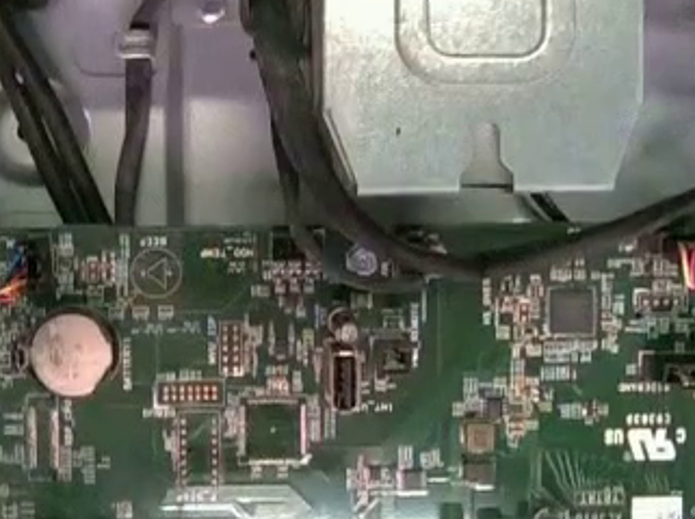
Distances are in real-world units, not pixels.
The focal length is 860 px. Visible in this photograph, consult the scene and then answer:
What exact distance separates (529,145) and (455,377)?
0.10m

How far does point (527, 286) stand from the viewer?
0.22m

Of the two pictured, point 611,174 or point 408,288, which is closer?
point 611,174

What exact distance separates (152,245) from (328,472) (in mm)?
71

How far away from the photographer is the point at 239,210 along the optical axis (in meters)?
0.22

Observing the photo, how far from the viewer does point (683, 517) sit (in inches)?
9.02

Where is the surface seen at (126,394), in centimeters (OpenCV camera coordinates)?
(-5.5, 3.3, 21.0)

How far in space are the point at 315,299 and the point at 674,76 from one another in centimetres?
11.1

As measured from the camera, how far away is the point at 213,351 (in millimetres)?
211

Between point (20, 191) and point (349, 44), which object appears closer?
point (349, 44)

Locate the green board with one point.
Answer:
[211,424]

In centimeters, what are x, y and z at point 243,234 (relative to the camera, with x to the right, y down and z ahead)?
(-2.6, -0.6, 20.9)

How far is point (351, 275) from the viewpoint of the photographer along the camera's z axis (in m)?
0.21

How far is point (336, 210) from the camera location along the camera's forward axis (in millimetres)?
152

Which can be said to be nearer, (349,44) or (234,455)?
(349,44)

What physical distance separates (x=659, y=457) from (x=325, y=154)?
13.4 cm

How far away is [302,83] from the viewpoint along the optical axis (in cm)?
13.9

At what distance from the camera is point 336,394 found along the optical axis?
20.3 cm

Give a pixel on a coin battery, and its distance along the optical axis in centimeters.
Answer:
(76, 353), 20.1 centimeters
